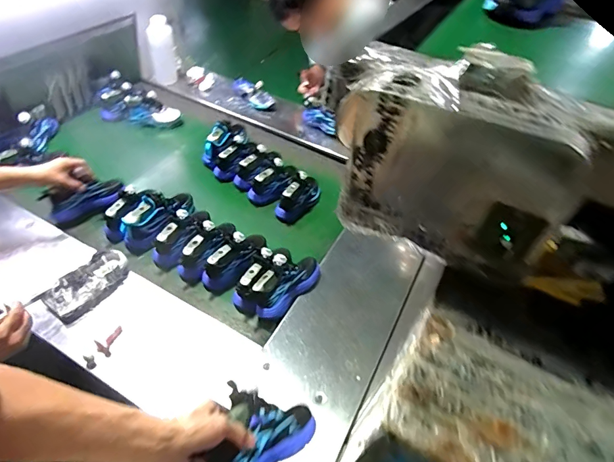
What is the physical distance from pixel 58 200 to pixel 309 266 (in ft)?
2.331

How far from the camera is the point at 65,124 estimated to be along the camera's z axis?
1414mm

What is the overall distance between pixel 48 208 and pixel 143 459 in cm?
87.6

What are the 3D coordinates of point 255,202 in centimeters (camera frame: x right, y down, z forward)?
(-16.8, -9.1, 125.8)

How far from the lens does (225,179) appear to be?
4.297 feet

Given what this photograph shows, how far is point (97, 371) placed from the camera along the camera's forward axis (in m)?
0.815

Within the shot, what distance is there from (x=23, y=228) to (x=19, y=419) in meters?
0.876

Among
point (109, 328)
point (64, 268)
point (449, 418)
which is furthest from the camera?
point (64, 268)

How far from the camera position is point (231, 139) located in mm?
1305

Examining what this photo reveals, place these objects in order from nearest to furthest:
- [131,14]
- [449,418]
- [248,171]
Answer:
[449,418]
[248,171]
[131,14]

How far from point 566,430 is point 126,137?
57.64 inches

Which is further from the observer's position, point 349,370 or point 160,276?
point 160,276

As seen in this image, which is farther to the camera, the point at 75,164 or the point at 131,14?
the point at 131,14

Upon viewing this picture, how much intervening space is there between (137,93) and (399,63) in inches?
53.17

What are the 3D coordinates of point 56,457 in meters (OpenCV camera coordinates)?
(-0.247, 0.223, 0.375)

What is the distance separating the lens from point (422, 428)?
0.412m

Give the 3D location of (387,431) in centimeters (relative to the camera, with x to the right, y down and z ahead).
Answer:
(8.3, 20.7, 40.9)

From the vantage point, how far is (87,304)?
89.3 cm

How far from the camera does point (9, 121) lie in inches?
49.36

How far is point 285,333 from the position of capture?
0.926m

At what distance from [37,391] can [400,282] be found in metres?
0.876

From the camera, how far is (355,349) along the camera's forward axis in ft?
3.084
